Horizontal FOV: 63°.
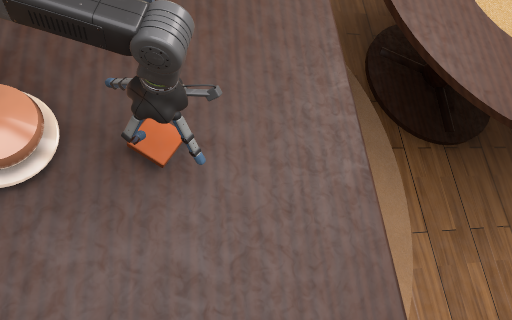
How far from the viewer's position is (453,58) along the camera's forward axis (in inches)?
54.49

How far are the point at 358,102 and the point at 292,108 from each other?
115.3 cm

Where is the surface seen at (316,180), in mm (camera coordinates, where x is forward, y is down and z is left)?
(948, 47, -138)

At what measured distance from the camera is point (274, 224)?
879 mm

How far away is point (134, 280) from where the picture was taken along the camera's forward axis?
0.764 m

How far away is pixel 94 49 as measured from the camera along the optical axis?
93.2cm

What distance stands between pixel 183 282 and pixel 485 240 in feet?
5.577

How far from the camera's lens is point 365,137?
78.56 inches

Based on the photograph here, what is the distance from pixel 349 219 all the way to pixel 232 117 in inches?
13.84

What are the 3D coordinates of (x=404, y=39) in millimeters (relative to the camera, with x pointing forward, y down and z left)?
(2303, -668, -823)

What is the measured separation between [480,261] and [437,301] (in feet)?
1.055

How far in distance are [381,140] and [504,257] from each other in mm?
788

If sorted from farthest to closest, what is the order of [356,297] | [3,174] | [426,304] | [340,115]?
[426,304]
[340,115]
[356,297]
[3,174]

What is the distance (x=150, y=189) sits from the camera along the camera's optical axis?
2.754 feet

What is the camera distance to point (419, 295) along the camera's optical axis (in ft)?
5.772

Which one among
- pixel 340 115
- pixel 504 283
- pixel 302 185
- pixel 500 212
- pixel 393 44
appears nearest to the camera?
pixel 302 185

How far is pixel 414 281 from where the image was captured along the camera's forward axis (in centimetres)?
177.9

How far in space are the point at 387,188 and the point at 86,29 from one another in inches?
64.28

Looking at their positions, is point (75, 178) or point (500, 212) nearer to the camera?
point (75, 178)

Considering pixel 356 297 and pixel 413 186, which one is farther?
pixel 413 186

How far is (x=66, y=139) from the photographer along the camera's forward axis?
83.5cm

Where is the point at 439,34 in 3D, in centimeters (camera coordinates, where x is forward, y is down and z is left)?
(141.4, -42.7, -62.5)
